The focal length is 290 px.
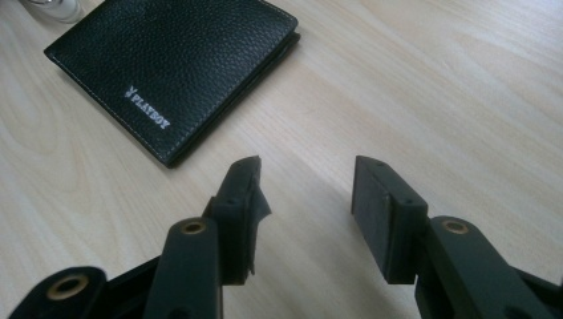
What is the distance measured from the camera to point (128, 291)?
0.200 feet

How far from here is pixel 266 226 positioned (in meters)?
0.12

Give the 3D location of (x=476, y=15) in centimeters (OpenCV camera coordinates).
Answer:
(10.3, -7.6, 15.1)

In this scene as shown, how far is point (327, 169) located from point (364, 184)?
0.04 metres

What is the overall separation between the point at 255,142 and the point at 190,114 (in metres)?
0.03

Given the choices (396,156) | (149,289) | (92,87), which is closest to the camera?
(149,289)

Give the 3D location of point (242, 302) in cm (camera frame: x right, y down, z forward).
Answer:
(-1.5, 5.5, 11.1)

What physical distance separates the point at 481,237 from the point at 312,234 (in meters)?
0.06

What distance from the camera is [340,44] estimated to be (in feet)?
0.51

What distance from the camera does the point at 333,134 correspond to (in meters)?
0.14

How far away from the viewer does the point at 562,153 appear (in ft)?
0.39

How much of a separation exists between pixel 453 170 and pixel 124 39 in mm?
179

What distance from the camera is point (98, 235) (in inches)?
5.09

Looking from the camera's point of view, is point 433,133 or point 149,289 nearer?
point 149,289

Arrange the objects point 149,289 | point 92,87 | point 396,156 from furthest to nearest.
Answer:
point 92,87
point 396,156
point 149,289

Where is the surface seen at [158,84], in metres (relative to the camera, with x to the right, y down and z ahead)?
(-0.062, -0.038, 0.145)

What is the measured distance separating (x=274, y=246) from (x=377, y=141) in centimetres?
6.5

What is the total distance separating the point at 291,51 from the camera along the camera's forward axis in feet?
0.52

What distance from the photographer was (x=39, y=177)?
0.15 meters

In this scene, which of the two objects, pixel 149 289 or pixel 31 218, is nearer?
pixel 149 289

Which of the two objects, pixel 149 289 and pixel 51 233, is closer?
pixel 149 289

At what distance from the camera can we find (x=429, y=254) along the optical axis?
65 millimetres

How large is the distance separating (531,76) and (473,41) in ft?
0.10
